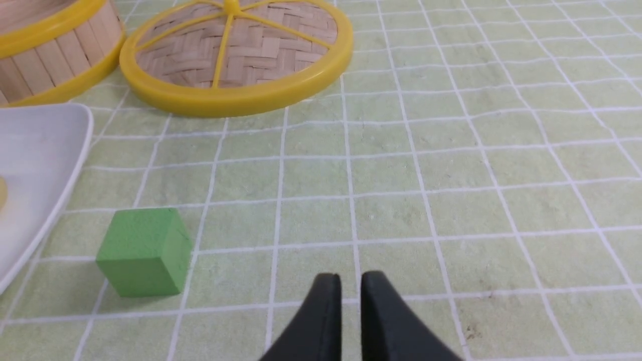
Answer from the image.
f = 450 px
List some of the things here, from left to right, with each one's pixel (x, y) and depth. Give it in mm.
white bowl: [44, 150], 347 mm
yellow woven basket: [51, 51], 390 mm
green block: [142, 252], 236 mm
yellow woven basket lid: [200, 58], 405 mm

